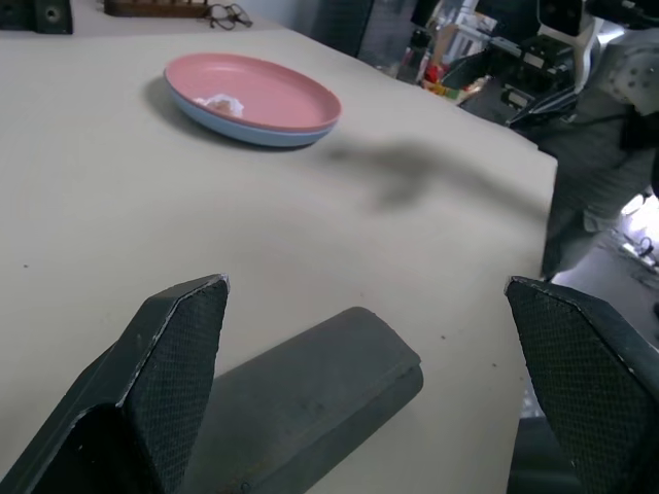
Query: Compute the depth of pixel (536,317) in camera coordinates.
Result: 87 mm
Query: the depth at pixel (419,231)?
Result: 376 mm
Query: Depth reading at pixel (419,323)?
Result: 280 mm
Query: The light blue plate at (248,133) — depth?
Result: 372 mm
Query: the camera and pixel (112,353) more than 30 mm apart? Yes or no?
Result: yes
